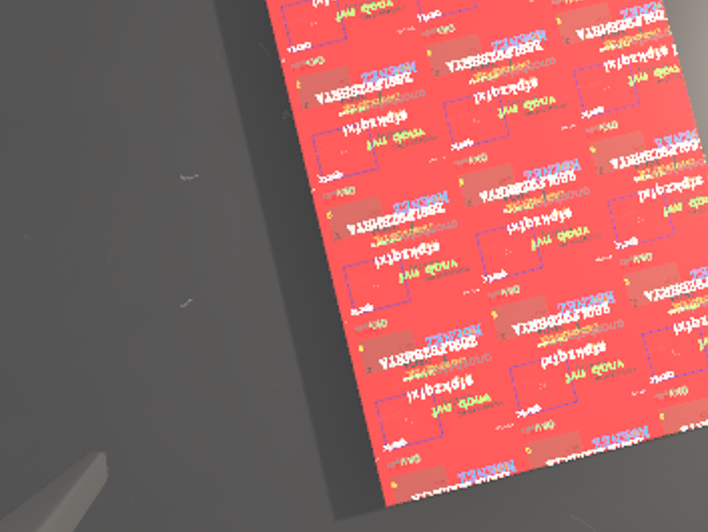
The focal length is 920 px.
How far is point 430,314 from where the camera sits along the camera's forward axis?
1.226 feet

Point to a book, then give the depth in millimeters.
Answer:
(510,183), 369 millimeters

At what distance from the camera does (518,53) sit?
14.51 inches

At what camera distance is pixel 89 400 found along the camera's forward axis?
0.415 m

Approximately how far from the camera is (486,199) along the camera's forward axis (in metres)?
0.371

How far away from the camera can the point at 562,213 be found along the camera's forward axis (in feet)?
1.204
